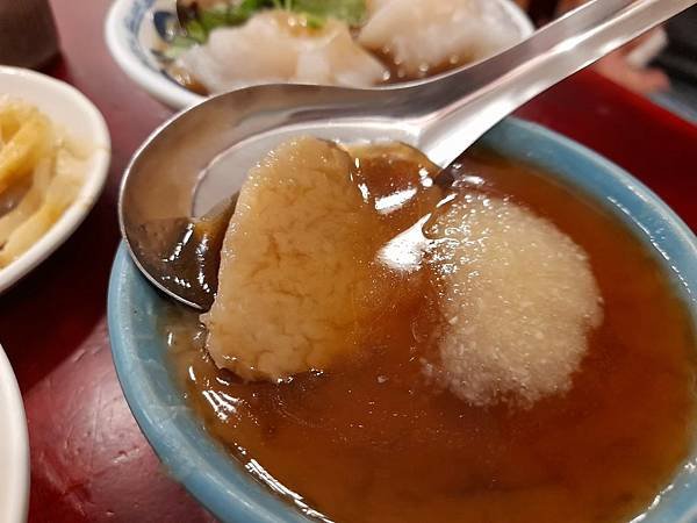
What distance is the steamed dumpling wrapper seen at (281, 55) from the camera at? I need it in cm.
26.8 cm

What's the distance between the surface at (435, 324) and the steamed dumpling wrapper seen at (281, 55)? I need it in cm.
11.0 cm

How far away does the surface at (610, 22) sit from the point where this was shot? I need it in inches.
8.6 in

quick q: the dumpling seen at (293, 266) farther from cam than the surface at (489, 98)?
Nope

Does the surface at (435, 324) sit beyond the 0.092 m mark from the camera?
Yep

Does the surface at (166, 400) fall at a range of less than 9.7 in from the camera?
Yep

